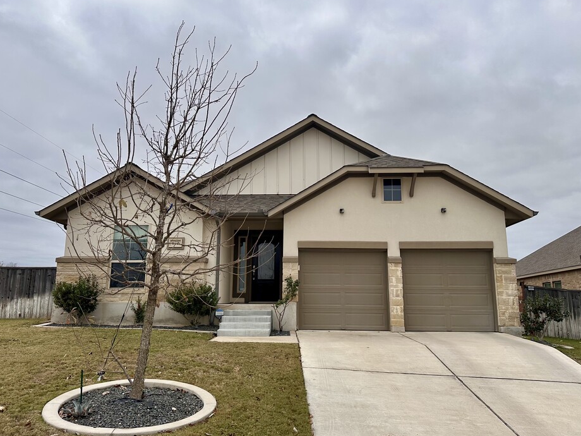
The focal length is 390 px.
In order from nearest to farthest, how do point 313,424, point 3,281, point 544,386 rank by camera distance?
point 313,424, point 544,386, point 3,281

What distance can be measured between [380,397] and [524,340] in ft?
20.5

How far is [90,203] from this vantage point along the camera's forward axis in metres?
4.80

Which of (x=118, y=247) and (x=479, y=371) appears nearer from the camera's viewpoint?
(x=479, y=371)

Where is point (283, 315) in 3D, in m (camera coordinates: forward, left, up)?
(11.08, 0.21, -2.78)

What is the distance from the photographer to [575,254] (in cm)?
1993

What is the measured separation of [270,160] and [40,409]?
1109 cm

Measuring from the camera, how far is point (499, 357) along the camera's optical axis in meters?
8.13

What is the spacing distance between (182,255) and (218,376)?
19.8 ft

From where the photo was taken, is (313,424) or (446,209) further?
(446,209)

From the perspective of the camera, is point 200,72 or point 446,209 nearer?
point 200,72

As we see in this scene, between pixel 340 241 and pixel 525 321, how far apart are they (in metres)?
5.83

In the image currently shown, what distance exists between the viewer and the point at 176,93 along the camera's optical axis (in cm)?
506

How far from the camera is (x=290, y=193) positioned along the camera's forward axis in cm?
1414

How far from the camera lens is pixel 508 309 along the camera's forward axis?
36.1ft

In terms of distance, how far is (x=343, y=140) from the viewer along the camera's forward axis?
573 inches

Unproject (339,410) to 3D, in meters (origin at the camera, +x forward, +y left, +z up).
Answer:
(5.23, -0.66, -2.59)

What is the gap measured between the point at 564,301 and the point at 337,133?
9.71 m

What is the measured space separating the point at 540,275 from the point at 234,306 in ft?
62.0

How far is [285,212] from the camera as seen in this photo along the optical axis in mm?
11744

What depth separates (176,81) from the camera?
512 centimetres

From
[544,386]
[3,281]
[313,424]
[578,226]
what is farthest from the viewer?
[578,226]

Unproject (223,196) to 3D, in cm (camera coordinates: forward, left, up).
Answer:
(1309, 226, 72)
